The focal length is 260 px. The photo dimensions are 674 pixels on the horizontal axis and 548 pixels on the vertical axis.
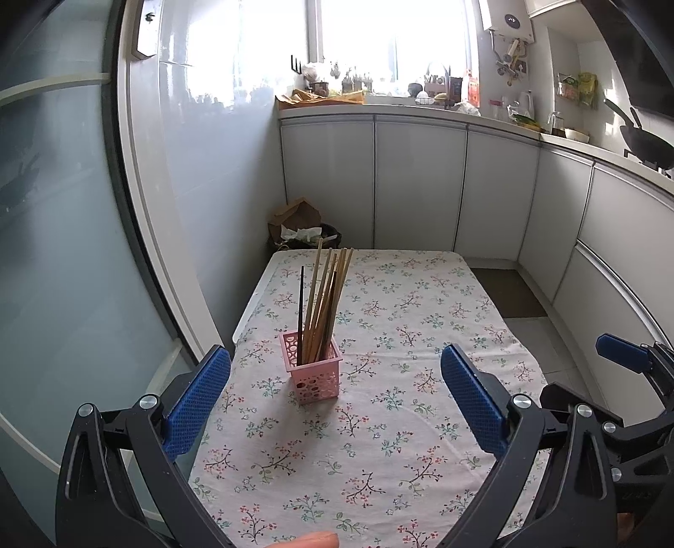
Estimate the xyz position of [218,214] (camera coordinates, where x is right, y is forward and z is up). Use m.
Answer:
(-0.303, 0.601, 0.158)

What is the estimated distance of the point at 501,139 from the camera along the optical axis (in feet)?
2.795

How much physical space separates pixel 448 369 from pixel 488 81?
182.2cm

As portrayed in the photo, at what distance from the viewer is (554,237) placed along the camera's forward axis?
818mm

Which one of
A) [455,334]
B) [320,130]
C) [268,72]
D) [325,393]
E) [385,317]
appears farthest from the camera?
[320,130]

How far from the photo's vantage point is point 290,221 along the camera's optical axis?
0.990 metres

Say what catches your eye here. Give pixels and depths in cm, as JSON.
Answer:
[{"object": "pink basket", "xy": [314, 368], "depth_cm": 33.3}, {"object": "chopsticks", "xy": [321, 302], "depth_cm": 36.8}]

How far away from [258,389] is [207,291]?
11.75 inches

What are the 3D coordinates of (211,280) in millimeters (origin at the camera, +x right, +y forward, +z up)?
(-309, 589, -10)

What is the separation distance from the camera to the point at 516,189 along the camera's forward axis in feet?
3.132

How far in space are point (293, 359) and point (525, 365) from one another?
44.0 cm

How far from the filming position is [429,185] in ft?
3.349

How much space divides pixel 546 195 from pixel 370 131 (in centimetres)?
84.1

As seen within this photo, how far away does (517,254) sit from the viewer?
1135mm

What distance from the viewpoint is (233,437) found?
1.020ft

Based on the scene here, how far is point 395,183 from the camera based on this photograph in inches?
40.88

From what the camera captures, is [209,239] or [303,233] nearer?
[209,239]

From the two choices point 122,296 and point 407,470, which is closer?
point 122,296
